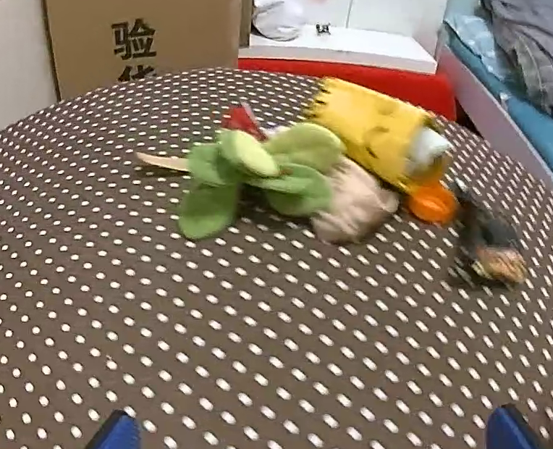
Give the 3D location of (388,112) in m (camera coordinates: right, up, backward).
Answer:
(0.066, 0.069, -0.258)

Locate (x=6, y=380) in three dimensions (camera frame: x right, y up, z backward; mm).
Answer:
(-133, -69, -178)

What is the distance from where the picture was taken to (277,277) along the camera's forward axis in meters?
0.23

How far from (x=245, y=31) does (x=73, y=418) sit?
1.39 meters

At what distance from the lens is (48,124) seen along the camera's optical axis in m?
0.35

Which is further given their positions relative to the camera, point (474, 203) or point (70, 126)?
point (70, 126)

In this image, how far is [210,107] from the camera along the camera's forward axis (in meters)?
0.37

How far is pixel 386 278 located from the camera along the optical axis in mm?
238

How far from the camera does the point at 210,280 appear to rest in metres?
0.23

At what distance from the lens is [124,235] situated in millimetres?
253

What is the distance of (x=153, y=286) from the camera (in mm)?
226

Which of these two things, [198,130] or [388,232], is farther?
[198,130]

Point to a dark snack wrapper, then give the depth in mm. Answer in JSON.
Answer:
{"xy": [488, 250], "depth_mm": 241}

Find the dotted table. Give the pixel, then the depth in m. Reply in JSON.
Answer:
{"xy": [163, 347], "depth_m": 0.201}

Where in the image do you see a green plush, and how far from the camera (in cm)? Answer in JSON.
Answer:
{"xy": [250, 170], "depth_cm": 23.7}

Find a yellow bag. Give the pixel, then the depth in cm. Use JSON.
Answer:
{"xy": [380, 127], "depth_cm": 25.8}

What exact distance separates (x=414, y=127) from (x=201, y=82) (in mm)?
239

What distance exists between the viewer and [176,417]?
0.569ft

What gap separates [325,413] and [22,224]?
0.22 meters

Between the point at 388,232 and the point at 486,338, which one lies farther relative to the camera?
the point at 388,232

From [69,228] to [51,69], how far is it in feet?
3.08
